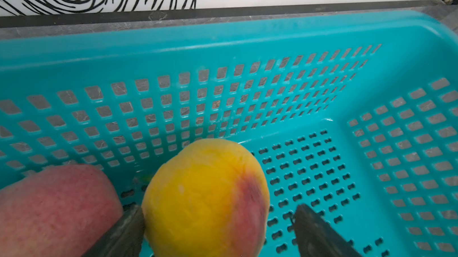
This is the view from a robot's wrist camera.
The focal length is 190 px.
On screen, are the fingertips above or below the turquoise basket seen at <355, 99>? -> below
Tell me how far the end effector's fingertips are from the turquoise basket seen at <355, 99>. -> 175 mm
